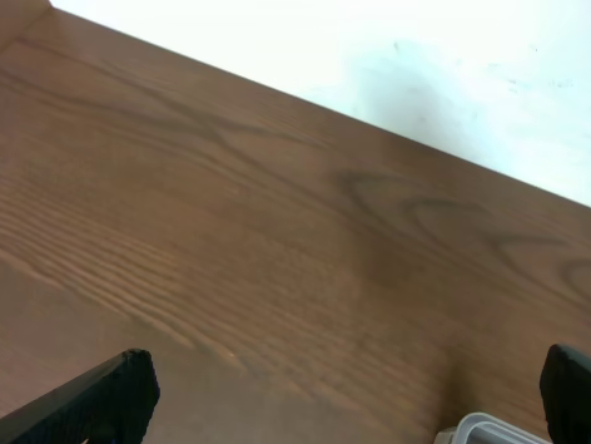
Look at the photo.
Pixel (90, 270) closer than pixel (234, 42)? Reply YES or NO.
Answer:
YES
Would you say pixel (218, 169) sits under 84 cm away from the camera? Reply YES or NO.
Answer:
YES
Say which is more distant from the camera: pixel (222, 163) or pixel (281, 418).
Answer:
Pixel (222, 163), by depth.
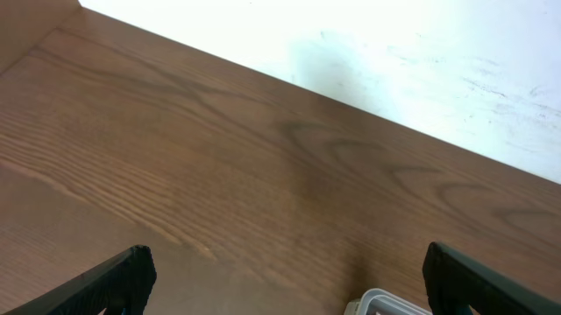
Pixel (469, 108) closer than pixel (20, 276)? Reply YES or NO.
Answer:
NO
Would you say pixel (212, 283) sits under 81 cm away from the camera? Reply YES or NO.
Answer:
YES
